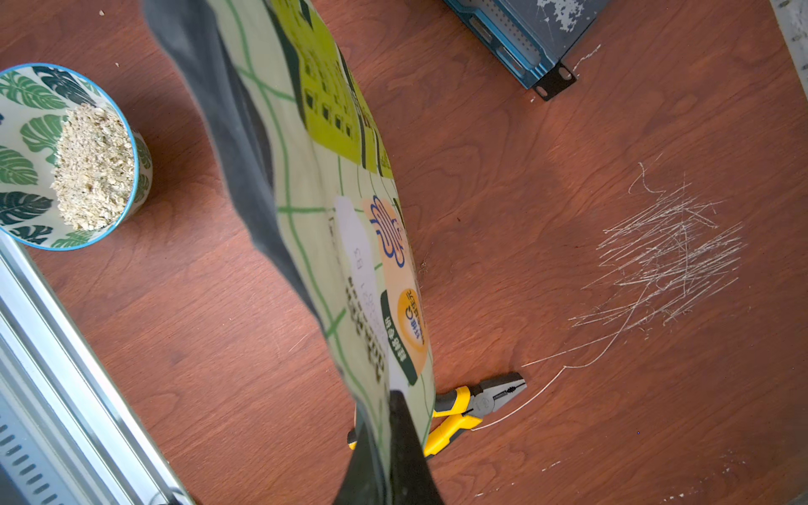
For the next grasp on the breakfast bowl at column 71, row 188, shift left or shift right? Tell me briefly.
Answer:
I'd say left.
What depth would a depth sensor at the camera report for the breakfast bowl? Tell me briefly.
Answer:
Close to 218 mm.
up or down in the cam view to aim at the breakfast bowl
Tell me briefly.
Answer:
That's a move up.
